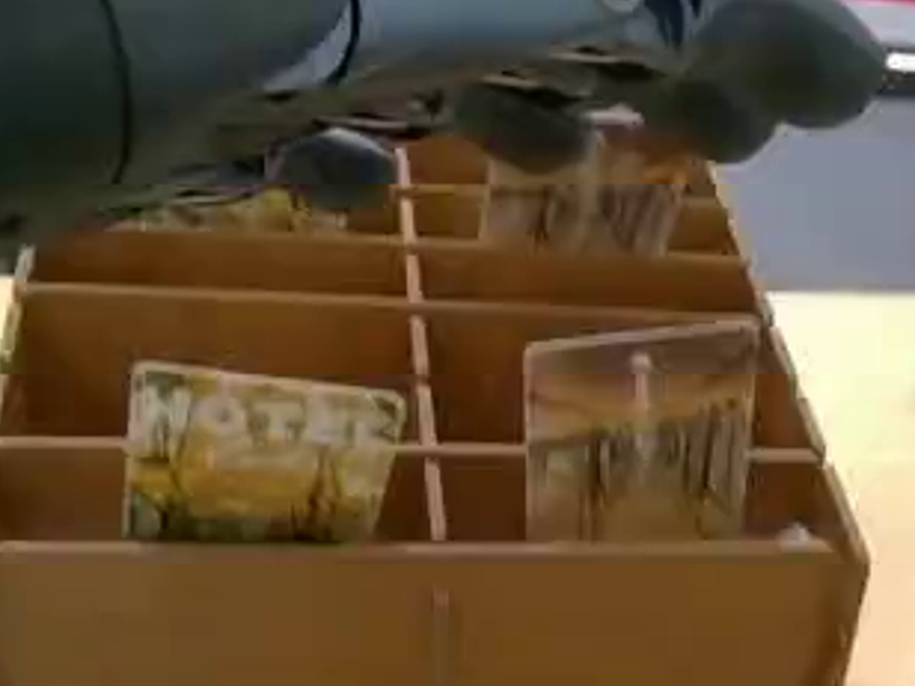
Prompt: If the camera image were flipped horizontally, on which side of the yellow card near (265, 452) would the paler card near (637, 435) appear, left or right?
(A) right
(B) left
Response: (B)

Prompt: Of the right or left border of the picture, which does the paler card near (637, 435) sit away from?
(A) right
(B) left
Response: (B)

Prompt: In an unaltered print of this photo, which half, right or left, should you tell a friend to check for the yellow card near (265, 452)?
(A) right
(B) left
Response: (B)

